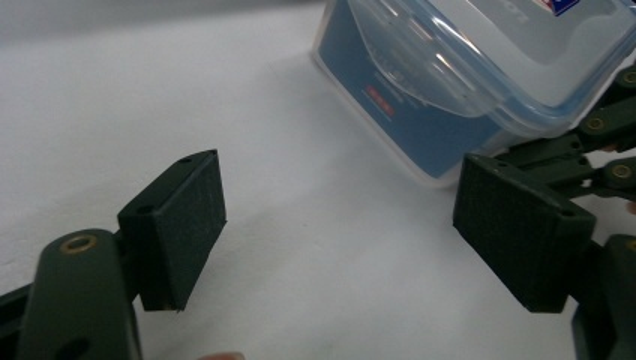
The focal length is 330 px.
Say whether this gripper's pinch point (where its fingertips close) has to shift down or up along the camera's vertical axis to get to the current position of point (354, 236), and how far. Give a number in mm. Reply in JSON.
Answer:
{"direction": "down", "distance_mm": 29}

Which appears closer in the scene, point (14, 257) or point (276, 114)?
point (14, 257)

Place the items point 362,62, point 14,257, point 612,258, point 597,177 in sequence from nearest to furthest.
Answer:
1. point 612,258
2. point 14,257
3. point 597,177
4. point 362,62

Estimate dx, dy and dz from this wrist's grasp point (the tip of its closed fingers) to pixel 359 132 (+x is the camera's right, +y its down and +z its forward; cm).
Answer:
(1.7, -2.1, 6.9)

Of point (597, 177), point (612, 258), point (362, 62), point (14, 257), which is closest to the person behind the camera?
point (612, 258)

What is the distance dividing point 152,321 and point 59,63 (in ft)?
0.384

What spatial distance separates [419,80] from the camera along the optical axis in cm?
13.8

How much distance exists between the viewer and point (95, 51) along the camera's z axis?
14.7cm

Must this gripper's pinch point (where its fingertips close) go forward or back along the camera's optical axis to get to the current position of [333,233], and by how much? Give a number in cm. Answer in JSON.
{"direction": "forward", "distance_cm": 3.4}

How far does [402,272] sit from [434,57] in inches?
3.56

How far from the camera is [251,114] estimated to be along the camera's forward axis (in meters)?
0.159

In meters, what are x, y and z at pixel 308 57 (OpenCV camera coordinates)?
(-0.006, -0.073, 0.193)

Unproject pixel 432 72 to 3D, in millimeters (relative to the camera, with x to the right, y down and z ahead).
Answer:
(46, -43, 130)

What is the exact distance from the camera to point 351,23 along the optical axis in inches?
5.99

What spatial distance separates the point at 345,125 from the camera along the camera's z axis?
0.578 feet

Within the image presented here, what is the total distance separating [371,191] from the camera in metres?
0.160

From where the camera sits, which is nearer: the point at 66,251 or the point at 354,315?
the point at 66,251

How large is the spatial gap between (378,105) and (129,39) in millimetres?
127

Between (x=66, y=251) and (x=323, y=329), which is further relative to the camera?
(x=323, y=329)

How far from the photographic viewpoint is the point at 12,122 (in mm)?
121

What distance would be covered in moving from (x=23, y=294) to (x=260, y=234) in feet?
0.252

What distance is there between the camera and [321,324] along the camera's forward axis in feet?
0.398

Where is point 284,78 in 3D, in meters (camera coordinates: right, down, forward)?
(-0.019, -0.056, 0.178)

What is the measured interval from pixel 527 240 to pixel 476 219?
19 millimetres

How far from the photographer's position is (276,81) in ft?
0.574

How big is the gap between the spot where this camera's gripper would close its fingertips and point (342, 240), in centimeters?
4.6

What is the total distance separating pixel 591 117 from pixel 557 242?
9.5 centimetres
